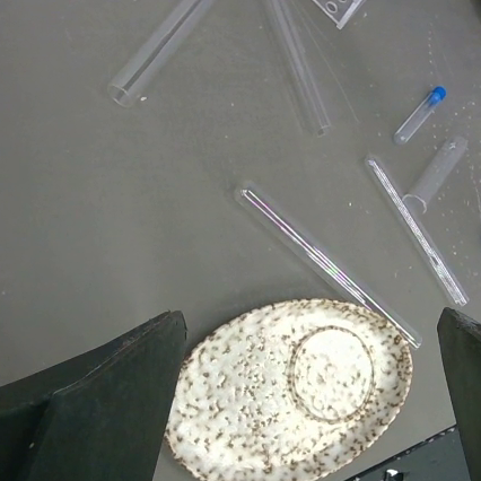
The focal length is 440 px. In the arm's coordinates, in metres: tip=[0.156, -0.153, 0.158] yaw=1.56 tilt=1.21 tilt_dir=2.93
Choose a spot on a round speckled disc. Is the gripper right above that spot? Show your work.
Round speckled disc: at (297, 383)
Spot straight below the gripper: (209, 355)
Gap right in the image: about 0.061 m
Gap up in the image: about -0.015 m
Image right, in the arm's axes = (cos(yaw), sin(yaw)) = (cos(1.56), sin(1.56)) = (0.011, 1.000)
Image up, in the arm's axes = (-sin(yaw), cos(yaw)) = (-1.000, 0.011)
Move = gap right * image right + gap up * image up = 0.061 * (0.011, 1.000) + (-0.015) * (-1.000, 0.011) = (0.016, 0.061) m
Goal = tip + move = (0.156, -0.153) + (0.016, 0.061) = (0.172, -0.092) m
Length of the move = sqrt(0.016^2 + 0.061^2) = 0.063 m
Lined up (within 0.02 m)? 0.063 >= 0.02, so no
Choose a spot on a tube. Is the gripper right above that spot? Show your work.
Tube: at (149, 60)
Spot straight below the gripper: (209, 355)
Gap right in the image: about -0.054 m
Gap up in the image: about 0.200 m
Image right, in the arm's axes = (cos(yaw), sin(yaw)) = (cos(1.56), sin(1.56)) = (0.011, 1.000)
Image up, in the arm's axes = (-sin(yaw), cos(yaw)) = (-1.000, 0.011)
Move = gap right * image right + gap up * image up = -0.054 * (0.011, 1.000) + 0.200 * (-1.000, 0.011) = (-0.201, -0.052) m
Goal = tip + move = (0.156, -0.153) + (-0.201, -0.052) = (-0.045, -0.205) m
Length of the move = sqrt((-0.201)^2 + (-0.052)^2) = 0.208 m
Lined up (within 0.02 m)? 0.208 >= 0.02, so no
